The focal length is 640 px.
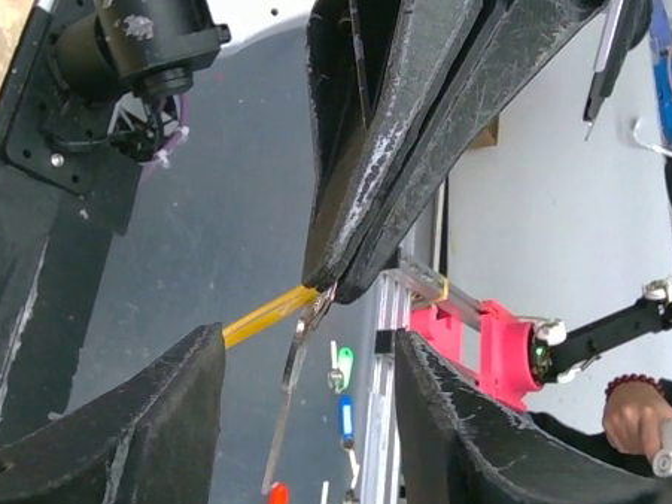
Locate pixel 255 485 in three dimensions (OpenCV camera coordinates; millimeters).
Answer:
(-75, 218, 605)

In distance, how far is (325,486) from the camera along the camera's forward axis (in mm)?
686

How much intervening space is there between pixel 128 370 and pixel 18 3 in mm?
292

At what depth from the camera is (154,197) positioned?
0.549 metres

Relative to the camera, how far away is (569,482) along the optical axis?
6.4cm

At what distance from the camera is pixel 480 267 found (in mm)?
2727

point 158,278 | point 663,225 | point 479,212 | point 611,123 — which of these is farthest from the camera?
point 479,212

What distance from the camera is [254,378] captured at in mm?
621

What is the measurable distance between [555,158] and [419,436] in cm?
275.7

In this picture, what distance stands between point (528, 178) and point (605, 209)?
1.191 feet

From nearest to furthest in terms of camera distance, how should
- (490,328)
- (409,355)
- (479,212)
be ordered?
(409,355) < (490,328) < (479,212)

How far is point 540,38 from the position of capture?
0.126m

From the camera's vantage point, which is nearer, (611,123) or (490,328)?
(490,328)

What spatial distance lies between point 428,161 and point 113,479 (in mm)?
85

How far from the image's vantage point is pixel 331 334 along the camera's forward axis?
2.401 feet

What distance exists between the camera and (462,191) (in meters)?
2.895

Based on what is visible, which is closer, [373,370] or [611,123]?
[373,370]

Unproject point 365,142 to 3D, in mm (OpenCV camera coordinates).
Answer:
(6, -23, 131)

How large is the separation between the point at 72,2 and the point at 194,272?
9.56 inches

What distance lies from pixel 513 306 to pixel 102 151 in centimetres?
228.8

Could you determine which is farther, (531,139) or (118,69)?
(531,139)

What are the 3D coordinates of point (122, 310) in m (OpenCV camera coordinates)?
(-0.168, 0.046, 0.508)

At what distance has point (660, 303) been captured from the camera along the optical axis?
3.668 ft
